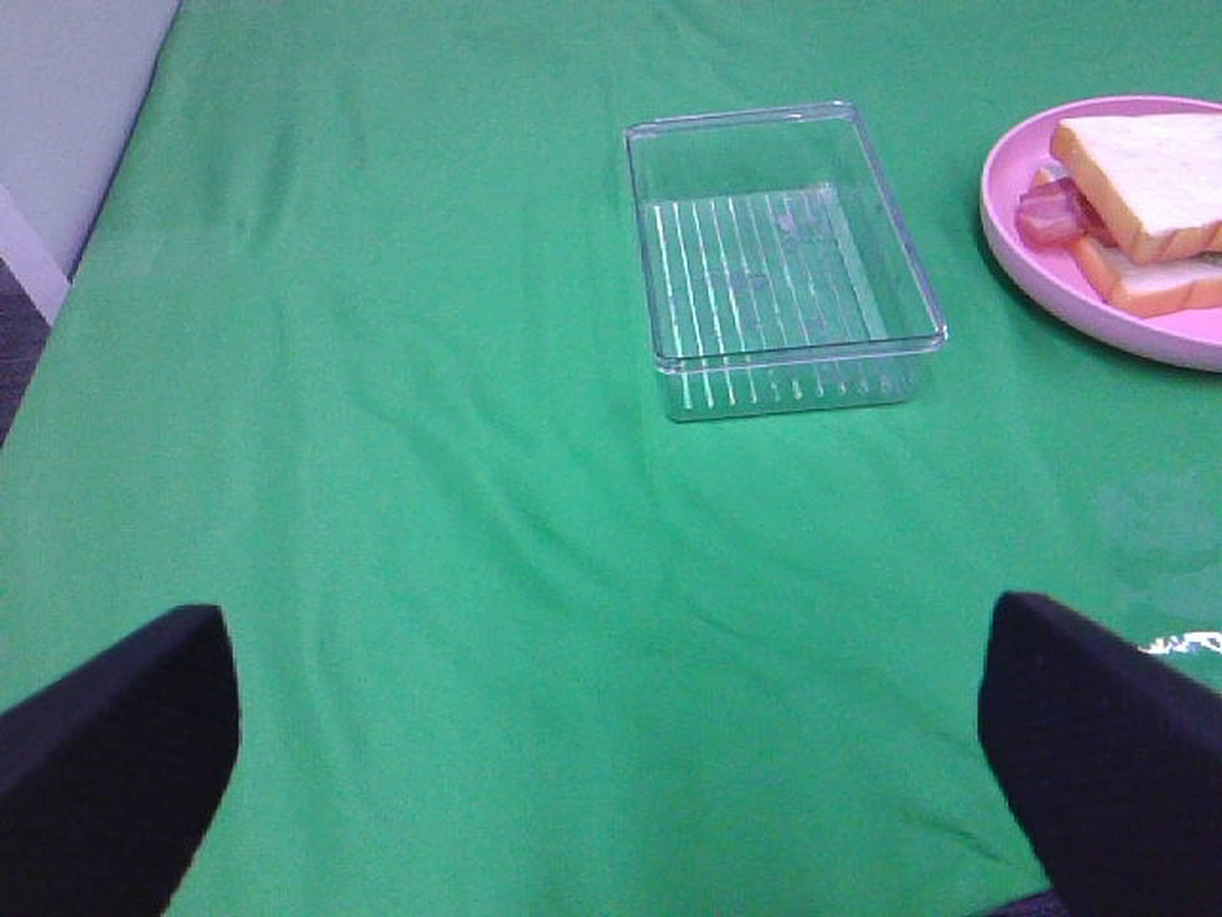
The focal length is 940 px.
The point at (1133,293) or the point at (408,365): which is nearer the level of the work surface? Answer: It's the point at (408,365).
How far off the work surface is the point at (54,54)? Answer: Its height is 7.6 centimeters.
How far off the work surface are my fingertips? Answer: The drop is 24.6 centimeters.
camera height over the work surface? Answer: The camera is at 35.9 centimeters.
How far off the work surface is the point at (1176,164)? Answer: Its height is 4.7 centimeters.
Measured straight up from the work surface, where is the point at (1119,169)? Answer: It's 4.9 centimeters up.
